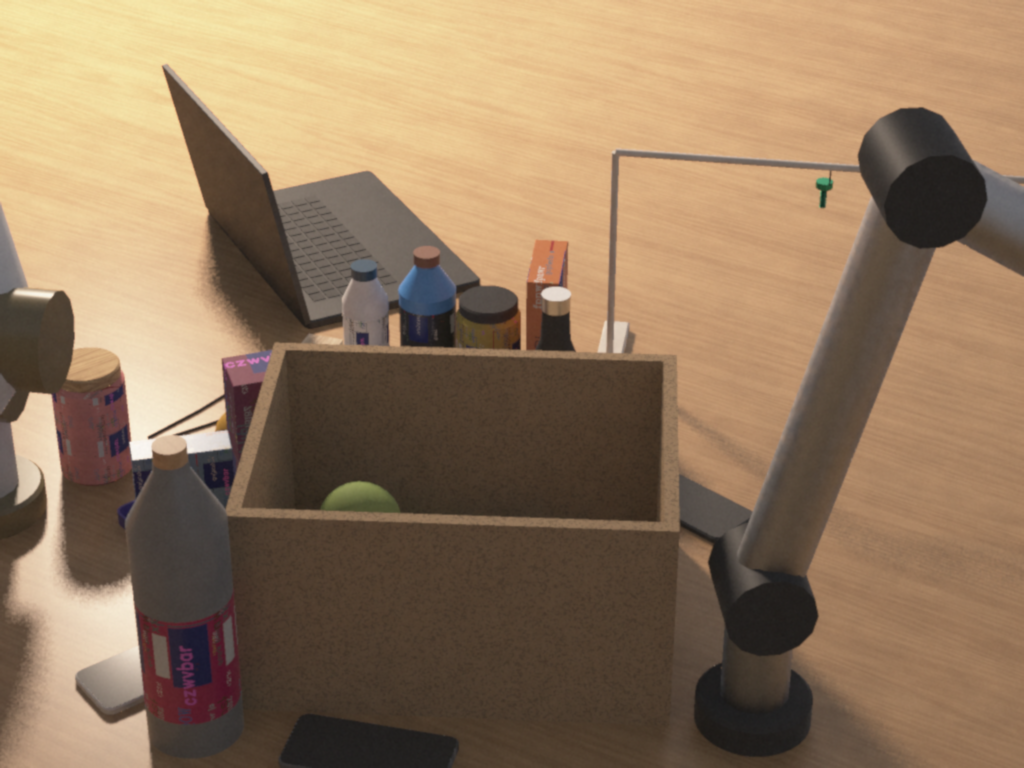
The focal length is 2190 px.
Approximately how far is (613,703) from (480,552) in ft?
0.68

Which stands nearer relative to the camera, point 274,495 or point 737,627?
point 737,627

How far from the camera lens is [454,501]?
7.396 feet

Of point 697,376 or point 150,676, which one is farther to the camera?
point 697,376

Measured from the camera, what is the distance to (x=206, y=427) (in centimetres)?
245.4

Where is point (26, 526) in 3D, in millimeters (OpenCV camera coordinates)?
(-505, 148, 2280)

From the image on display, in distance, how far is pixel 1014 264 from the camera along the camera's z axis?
1.74 metres

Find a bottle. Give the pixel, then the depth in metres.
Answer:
[427,303], 2.474 metres

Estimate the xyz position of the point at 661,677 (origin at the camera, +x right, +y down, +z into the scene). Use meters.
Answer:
(0.136, 0.267, 1.994)

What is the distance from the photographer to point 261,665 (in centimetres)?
201.3

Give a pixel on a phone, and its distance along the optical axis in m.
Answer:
[363, 746], 1.986 m

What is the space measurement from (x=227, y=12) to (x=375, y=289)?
45.64 inches

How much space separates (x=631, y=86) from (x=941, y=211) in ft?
5.17

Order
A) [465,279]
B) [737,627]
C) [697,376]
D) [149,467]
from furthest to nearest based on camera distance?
1. [465,279]
2. [697,376]
3. [149,467]
4. [737,627]

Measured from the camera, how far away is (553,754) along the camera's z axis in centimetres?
198.9

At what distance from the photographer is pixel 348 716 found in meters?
2.03

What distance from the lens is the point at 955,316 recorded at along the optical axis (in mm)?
2670

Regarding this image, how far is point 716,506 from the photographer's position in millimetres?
2310

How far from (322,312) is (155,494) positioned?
32.02 inches
